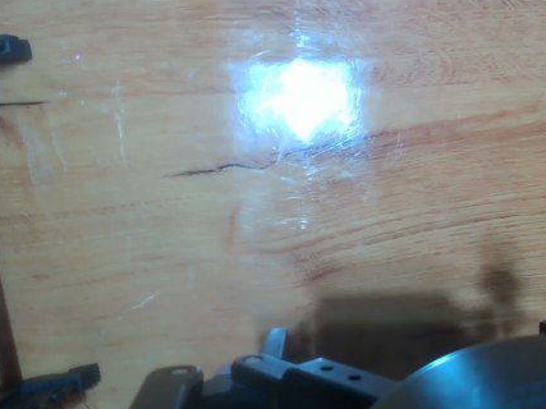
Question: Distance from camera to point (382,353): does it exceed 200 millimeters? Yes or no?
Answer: yes

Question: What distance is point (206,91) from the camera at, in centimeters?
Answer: 42.8 centimeters

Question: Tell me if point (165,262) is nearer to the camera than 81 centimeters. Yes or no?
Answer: yes

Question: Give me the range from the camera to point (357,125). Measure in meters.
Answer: 0.420 meters

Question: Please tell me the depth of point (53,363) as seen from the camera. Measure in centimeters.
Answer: 44.3 centimeters

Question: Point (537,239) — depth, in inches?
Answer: 16.3 inches

